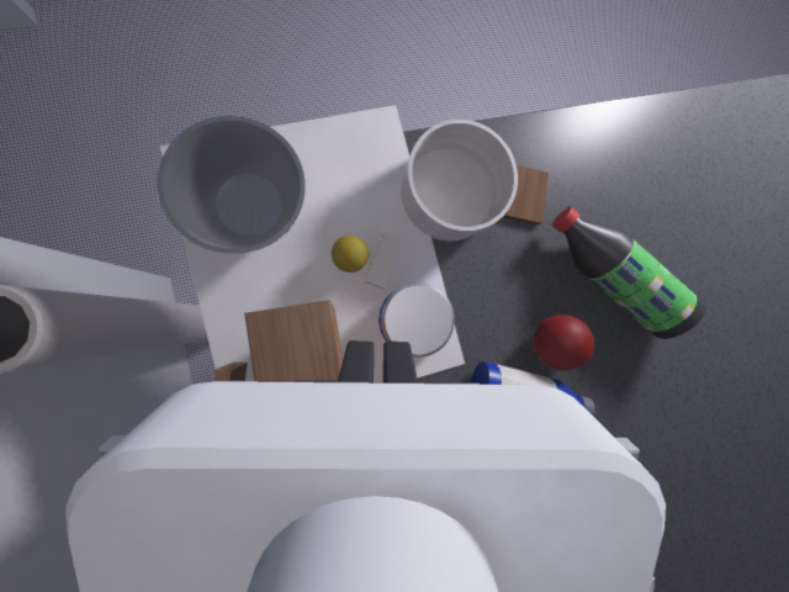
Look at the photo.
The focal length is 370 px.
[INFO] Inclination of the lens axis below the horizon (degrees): 81
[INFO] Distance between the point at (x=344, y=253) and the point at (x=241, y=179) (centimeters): 15.4
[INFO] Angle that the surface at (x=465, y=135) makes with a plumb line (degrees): 1
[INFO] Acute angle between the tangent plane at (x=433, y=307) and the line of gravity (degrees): 90
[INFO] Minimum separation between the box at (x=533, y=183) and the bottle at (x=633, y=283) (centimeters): 1.3
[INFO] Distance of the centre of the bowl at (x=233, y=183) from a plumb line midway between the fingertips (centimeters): 19.2
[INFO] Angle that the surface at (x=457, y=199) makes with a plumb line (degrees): 90
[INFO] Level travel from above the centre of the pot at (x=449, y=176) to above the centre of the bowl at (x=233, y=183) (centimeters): 24.0
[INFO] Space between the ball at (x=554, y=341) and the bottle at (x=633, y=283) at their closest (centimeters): 5.6
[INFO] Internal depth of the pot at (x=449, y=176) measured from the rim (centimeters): 5.9
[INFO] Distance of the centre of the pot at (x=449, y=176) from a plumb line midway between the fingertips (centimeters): 21.0
